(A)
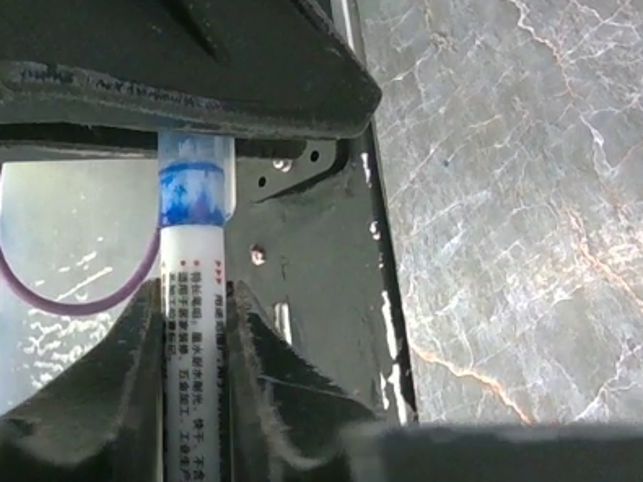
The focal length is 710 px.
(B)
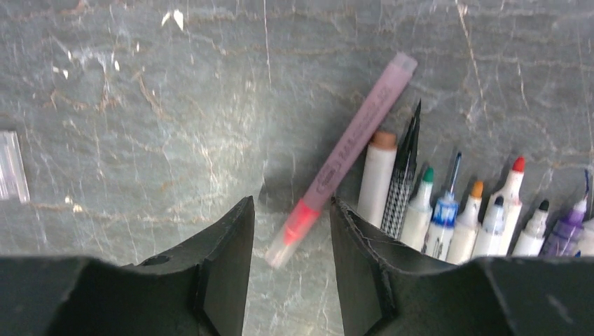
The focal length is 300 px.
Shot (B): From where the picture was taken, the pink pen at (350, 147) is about 142 millimetres away.
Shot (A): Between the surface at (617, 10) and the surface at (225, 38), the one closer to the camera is the surface at (225, 38).
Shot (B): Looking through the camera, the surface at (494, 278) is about 33 millimetres away.
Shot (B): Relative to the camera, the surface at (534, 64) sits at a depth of 126 millimetres.
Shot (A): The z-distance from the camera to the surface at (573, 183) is 279 millimetres.
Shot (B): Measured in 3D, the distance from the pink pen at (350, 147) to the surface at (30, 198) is 197 millimetres.
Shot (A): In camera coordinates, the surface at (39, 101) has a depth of 91 millimetres.
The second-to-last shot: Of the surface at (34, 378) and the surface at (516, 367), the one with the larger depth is the surface at (34, 378).
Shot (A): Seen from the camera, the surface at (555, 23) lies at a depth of 292 millimetres.
